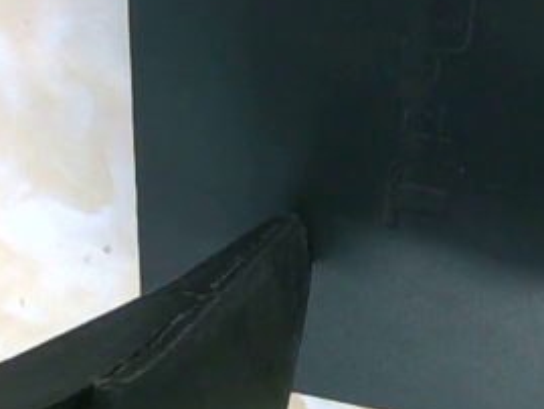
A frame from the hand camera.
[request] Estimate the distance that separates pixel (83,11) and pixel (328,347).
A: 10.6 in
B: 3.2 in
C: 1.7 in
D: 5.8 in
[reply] B
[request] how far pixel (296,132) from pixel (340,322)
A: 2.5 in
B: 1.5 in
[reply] B
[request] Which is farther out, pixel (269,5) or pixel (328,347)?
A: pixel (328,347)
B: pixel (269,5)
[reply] A
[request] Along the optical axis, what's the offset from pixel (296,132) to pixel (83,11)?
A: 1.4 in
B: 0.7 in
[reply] A
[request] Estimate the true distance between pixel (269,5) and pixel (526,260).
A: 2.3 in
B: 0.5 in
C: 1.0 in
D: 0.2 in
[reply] A
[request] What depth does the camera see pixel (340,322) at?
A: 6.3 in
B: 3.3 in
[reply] A
